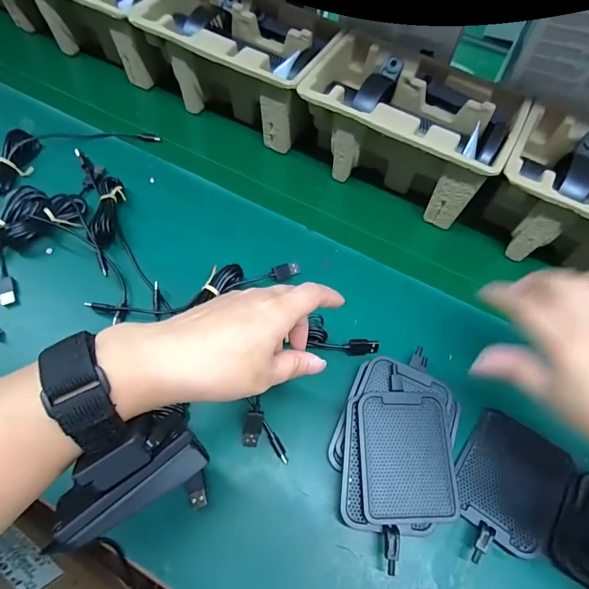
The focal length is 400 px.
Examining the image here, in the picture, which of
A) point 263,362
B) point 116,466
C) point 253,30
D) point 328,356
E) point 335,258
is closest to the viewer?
point 116,466

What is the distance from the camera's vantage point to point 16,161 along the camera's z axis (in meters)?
0.472

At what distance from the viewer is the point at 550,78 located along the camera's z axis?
0.453 metres

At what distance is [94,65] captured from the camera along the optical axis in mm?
619

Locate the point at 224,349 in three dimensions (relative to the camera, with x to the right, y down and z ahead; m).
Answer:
(-0.037, 0.029, 0.213)

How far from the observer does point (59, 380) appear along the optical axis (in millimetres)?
178

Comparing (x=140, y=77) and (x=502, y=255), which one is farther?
(x=140, y=77)

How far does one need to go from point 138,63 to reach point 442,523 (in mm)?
636

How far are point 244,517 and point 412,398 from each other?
16.9 cm

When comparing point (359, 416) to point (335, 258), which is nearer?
point (359, 416)

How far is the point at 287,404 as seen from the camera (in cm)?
36.2

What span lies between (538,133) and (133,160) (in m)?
0.477

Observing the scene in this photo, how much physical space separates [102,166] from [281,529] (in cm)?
43.9

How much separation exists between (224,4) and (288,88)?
0.615 feet

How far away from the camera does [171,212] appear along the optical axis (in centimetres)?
46.6

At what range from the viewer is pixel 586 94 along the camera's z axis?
1.493 feet

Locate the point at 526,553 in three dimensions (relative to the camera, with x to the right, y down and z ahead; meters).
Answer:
(0.179, 0.201, 0.310)

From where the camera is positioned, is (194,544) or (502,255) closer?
(194,544)

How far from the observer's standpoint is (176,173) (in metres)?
0.490

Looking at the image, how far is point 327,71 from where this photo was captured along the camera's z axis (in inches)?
18.27

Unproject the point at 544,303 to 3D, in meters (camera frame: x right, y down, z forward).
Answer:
(0.178, 0.006, 0.285)

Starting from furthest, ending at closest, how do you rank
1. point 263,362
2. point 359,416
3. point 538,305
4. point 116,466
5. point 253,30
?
point 253,30, point 359,416, point 538,305, point 263,362, point 116,466
